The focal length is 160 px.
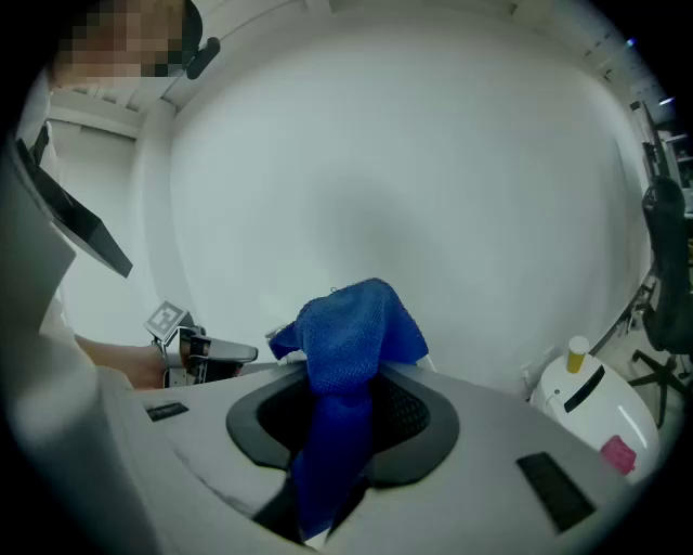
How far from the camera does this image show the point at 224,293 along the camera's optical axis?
79.5 cm

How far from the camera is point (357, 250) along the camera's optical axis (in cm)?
64.1

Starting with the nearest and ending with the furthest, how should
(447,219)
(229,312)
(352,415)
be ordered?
(352,415)
(447,219)
(229,312)

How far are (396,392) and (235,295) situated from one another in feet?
3.105

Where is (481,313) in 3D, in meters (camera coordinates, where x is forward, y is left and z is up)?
(0.595, -0.590, -0.154)

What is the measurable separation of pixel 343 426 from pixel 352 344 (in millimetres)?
47

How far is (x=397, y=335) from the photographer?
4.33 inches

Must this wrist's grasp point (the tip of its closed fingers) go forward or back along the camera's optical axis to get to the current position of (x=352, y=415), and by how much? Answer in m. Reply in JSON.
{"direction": "back", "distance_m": 0.033}

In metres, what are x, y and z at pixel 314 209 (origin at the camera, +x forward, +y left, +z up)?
(0.648, 0.136, 0.288)

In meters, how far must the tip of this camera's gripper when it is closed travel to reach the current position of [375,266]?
0.555

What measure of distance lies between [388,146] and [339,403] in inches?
31.99

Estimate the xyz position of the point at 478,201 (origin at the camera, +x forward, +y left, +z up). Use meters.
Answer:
(0.545, -0.552, 0.328)

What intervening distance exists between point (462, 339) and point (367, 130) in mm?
1017

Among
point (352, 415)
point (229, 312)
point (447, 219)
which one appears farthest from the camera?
point (229, 312)

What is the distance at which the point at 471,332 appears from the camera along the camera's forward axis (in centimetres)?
61.3

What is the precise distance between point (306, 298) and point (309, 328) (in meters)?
0.634

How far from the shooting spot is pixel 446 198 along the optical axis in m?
0.568

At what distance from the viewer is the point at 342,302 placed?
10.1 cm

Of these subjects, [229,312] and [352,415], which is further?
[229,312]

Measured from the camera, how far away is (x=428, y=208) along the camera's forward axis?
0.584m

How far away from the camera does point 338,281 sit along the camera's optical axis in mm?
668

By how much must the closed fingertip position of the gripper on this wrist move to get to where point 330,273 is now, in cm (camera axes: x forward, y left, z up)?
(56.2, 6.0, 7.4)

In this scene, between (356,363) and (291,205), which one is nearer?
(356,363)

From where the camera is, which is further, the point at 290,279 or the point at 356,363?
the point at 290,279

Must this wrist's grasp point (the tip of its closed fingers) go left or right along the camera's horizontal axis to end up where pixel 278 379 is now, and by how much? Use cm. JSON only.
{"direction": "left", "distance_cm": 2.7}

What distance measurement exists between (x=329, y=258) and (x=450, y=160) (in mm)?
674

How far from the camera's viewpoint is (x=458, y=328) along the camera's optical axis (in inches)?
24.46
